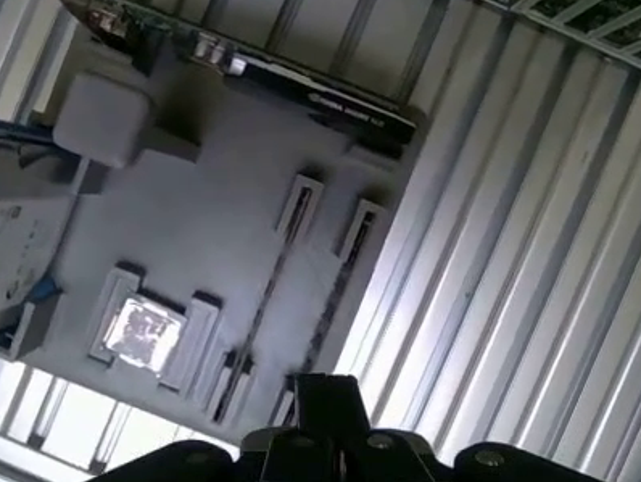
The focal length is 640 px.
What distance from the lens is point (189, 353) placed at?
0.354 metres

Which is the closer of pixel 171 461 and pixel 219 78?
pixel 171 461

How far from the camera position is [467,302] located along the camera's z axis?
0.375 metres

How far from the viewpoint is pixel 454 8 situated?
0.358m

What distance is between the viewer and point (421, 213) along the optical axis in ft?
1.208

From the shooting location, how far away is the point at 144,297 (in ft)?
1.139

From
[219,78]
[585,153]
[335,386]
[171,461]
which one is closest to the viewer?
[171,461]

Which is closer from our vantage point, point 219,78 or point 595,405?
point 219,78

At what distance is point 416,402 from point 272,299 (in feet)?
0.340

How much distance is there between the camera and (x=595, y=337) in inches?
15.00

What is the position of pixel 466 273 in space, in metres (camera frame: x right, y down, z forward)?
(0.083, 0.018, 0.372)

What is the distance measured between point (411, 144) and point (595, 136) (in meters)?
0.107

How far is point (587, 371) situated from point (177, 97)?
0.928ft

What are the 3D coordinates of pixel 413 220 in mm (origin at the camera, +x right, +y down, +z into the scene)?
(52, -12, 367)

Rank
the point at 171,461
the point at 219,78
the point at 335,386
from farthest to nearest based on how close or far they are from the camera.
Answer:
1. the point at 219,78
2. the point at 335,386
3. the point at 171,461

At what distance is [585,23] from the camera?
32.8 cm

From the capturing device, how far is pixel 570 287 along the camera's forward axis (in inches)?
14.84

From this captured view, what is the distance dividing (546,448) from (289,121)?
0.792ft

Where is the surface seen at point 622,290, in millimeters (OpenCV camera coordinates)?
(174, 28, 379)

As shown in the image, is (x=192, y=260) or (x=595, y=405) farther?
(x=595, y=405)

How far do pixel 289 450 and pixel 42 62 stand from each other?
0.315 metres

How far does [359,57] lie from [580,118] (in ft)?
0.430

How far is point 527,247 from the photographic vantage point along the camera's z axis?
0.373 m
